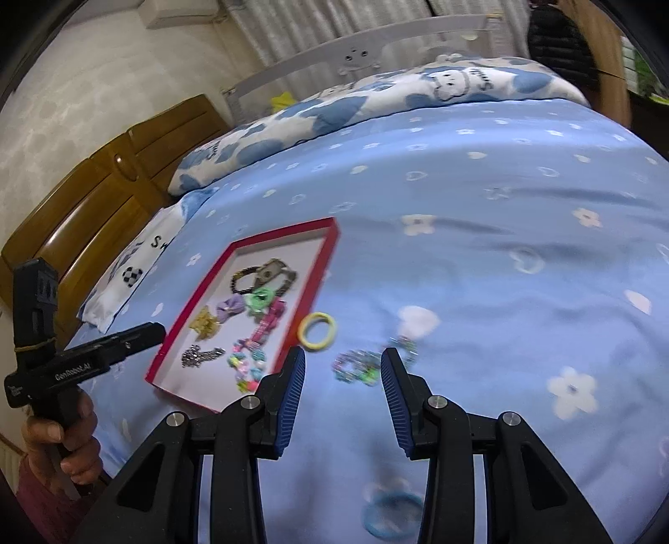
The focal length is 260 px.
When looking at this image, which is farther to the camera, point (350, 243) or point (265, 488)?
point (350, 243)

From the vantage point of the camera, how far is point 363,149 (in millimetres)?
581

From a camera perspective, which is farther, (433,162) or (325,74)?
(325,74)

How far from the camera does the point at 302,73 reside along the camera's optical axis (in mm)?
1167

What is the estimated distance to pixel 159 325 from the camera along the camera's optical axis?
0.173 m

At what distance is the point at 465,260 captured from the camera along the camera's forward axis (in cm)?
24.3

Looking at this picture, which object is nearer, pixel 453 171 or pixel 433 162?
pixel 453 171

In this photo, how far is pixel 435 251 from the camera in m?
0.268

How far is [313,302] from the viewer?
0.910 ft

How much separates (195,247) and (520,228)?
2.192ft

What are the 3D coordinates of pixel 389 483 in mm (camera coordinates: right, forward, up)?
(33, 130, -128)

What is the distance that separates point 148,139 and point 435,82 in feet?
4.604

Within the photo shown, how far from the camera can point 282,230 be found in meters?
0.392

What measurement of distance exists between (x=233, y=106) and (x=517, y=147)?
5.912ft

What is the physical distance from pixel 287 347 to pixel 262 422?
0.519 ft

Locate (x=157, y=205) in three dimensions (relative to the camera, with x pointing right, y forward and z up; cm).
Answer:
(-91.0, 100.5, 40.9)

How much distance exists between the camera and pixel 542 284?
0.184 metres

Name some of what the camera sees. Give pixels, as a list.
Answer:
- blue ring (393, 517)
- sparkly bead bracelet (361, 366)
- yellow hair ring (317, 330)
